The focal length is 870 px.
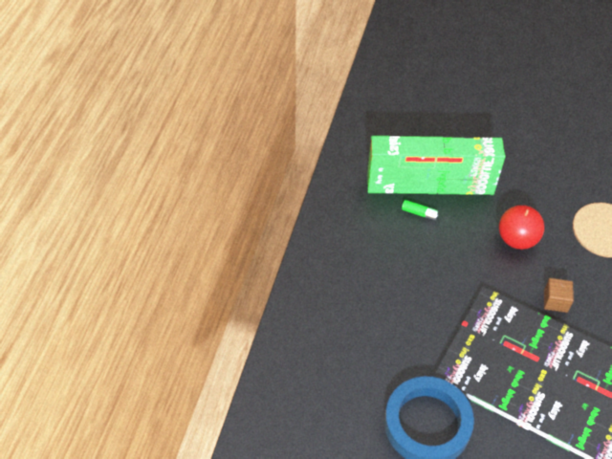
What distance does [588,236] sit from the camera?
4.082ft

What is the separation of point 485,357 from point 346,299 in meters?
0.20

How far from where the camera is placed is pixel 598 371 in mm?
1109

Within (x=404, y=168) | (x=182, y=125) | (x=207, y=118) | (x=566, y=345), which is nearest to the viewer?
(x=566, y=345)

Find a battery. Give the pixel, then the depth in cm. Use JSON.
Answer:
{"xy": [420, 209], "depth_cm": 125.7}

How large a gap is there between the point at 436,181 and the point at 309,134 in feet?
3.77

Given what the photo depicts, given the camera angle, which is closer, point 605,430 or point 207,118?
point 605,430

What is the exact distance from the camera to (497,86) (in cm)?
142.4

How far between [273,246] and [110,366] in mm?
900

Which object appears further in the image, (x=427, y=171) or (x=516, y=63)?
(x=516, y=63)

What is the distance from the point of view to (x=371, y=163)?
1238 millimetres

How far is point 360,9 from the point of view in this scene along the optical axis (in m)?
2.69

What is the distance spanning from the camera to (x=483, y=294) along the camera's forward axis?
117.5 cm

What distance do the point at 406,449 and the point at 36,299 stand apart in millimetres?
466

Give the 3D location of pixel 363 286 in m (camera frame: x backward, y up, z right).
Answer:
(-1.196, -0.078, 0.079)

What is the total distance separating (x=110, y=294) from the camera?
123.7 centimetres

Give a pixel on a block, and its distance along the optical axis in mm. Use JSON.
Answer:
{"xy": [558, 295], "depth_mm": 1155}

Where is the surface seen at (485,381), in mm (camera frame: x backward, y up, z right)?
(-1099, -191, 226)

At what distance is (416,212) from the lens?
1.26m
